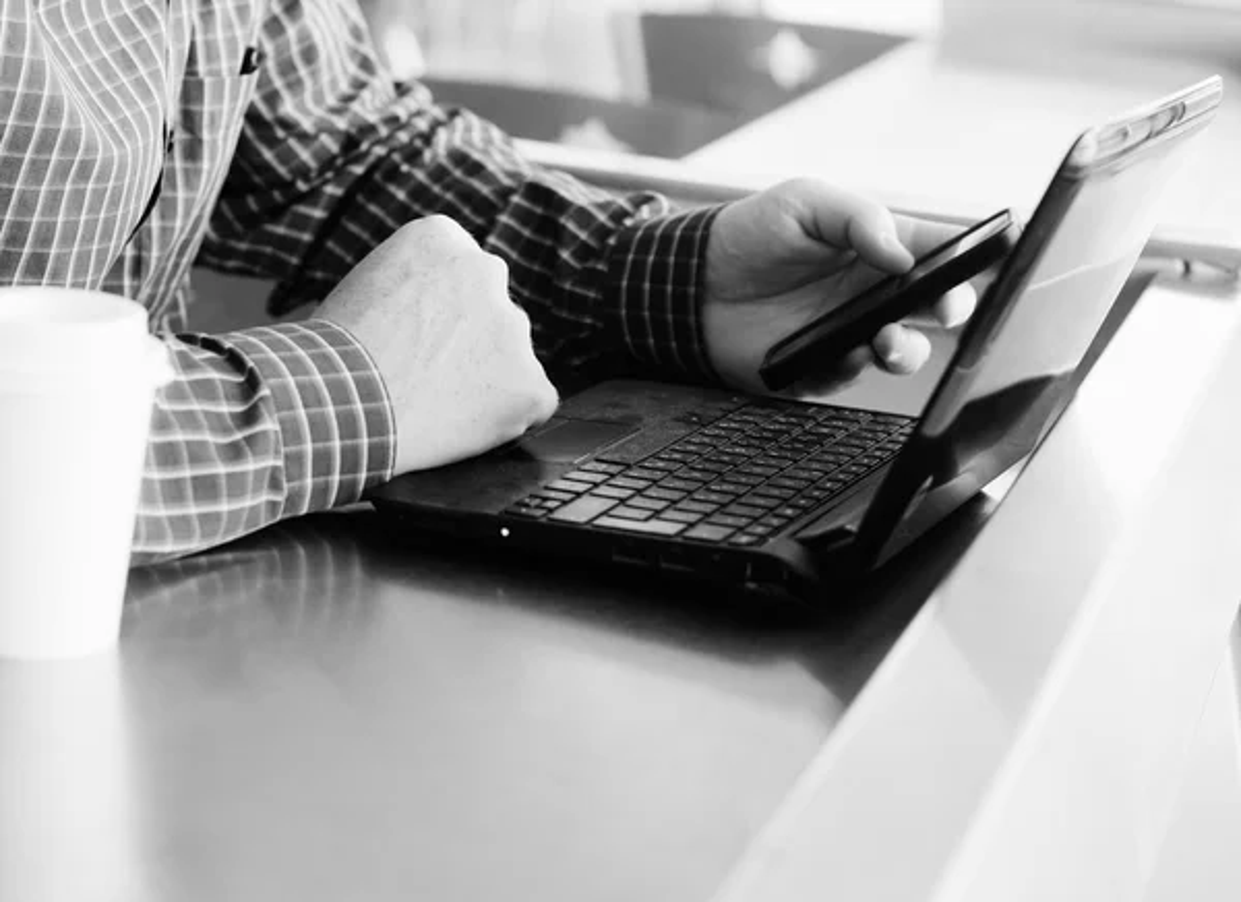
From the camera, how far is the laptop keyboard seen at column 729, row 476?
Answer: 1.046 metres
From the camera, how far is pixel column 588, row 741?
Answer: 0.867 metres
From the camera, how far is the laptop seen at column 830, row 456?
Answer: 1.091 metres
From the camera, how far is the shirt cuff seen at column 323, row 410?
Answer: 1.048 metres
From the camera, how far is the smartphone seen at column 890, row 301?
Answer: 1.137 metres
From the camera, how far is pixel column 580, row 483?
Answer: 1.039 metres
